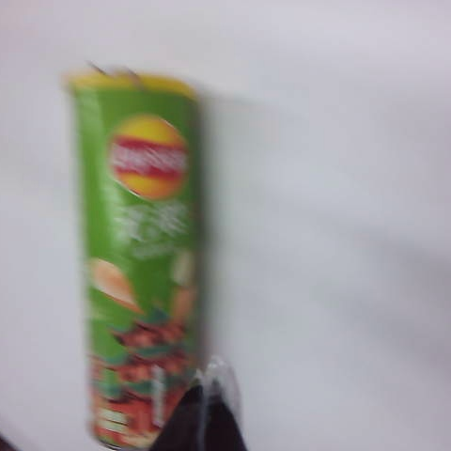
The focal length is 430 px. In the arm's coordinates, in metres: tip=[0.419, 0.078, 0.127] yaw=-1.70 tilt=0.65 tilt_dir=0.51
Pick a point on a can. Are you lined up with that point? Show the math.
Can: at (136, 121)
Where the gripper would land if lowered straight down: (349, 278)
Gap right in the picture ≈ -0.097 m
Gap up in the picture ≈ 0.084 m
Picture right, in the arm's axes = (cos(yaw), sin(yaw)) = (cos(-1.70), sin(-1.70)) = (-0.129, -0.992)
Picture up, in the arm's axes = (-sin(yaw), cos(yaw)) = (0.992, -0.129)
Move = gap right × picture right + gap up × picture up = -0.097 × (-0.129, -0.992) + 0.084 × (0.992, -0.129) = (0.096, 0.085) m
Goal = tip + move = (0.419, 0.078) + (0.096, 0.085) = (0.515, 0.163) m
Length of the move = √(0.096² + 0.085²) = 0.128 m
Lined up (within 0.02 m)? 0.128 ≥ 0.02, so no
